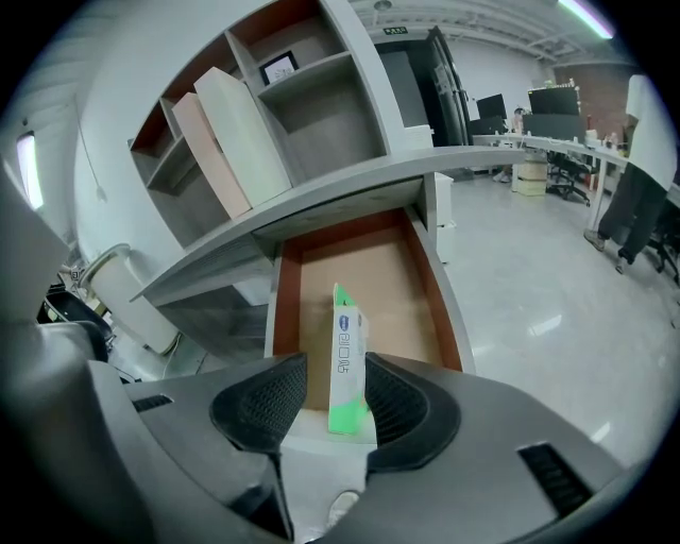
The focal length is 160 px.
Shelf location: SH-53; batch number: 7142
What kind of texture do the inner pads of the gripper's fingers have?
They have a fine, grid-like textured surface.
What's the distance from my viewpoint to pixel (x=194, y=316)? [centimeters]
56.1 cm from the camera.
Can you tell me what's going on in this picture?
A gripper with black fingers holds a small white and green box over an open, empty drawer in an office-like room with shelves, desks and a person standing off to the right.
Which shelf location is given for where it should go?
SH-53
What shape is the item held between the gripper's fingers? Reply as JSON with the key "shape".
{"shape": "rectangular box"}
